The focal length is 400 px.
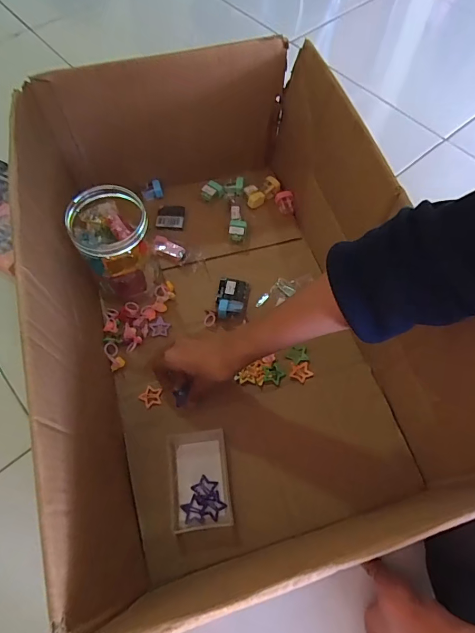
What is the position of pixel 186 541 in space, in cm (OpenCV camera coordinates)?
(-5.5, 24.3, 43.0)

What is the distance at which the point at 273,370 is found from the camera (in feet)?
1.65

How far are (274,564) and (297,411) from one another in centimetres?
15.9

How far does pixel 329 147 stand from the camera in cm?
51.5

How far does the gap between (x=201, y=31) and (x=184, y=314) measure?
0.94 meters

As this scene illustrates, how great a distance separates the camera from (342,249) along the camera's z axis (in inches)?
12.70

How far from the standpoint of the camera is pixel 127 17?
42.02 inches

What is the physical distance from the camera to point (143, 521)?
0.44 m

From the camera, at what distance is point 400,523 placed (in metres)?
0.42

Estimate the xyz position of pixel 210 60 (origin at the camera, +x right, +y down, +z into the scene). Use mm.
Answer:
(-34, -321, 498)

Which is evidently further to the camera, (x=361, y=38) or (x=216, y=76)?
(x=361, y=38)

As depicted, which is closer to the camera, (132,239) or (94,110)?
(132,239)

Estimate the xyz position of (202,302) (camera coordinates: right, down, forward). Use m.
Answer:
(-0.049, -0.020, 0.555)

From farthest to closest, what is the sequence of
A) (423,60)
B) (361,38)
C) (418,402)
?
(423,60)
(361,38)
(418,402)

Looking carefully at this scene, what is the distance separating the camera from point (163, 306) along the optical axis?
54.1 cm

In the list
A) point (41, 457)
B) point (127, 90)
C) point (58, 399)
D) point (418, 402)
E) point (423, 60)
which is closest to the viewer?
point (41, 457)

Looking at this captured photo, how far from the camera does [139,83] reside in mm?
504

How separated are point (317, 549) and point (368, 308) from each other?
10.83 inches

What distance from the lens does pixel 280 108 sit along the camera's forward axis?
1.891ft

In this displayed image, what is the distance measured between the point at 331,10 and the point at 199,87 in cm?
91.9

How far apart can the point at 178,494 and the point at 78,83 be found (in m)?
0.49

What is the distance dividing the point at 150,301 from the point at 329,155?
31.0 centimetres

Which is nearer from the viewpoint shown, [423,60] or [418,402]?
[418,402]
